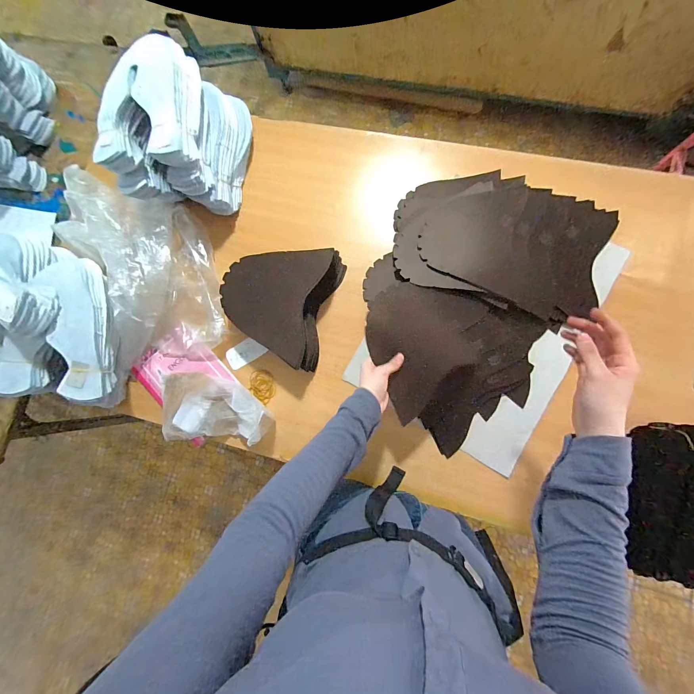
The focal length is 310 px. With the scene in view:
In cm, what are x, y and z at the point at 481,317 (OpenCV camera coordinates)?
(27.5, -6.0, 63.9)

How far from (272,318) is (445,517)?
1.549 ft

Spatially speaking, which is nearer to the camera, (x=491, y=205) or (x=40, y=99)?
(x=491, y=205)

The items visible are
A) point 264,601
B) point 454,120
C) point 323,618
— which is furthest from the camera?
point 454,120

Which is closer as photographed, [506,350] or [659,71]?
[506,350]

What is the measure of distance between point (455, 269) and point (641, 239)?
1.702ft

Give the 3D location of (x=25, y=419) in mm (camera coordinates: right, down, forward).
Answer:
(-849, 192, 826)

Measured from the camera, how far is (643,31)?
971 millimetres

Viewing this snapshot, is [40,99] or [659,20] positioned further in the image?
[659,20]

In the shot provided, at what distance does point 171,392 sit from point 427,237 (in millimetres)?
651

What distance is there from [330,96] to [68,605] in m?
2.627

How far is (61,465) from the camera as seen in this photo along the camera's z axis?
4.683 feet

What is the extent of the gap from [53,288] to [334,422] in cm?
59.4

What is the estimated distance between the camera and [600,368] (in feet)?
1.194

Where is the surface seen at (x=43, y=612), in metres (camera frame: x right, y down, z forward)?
(-1.372, 1.202, 1.413)

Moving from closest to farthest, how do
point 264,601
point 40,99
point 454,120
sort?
point 264,601, point 40,99, point 454,120

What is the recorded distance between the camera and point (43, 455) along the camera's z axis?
1.421 metres

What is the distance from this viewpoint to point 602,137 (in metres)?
1.261

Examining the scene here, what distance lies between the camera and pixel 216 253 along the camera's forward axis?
28.93 inches

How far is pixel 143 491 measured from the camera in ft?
4.667

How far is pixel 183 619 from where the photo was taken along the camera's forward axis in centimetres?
24.5

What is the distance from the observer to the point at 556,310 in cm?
62.8

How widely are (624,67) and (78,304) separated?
5.802 feet
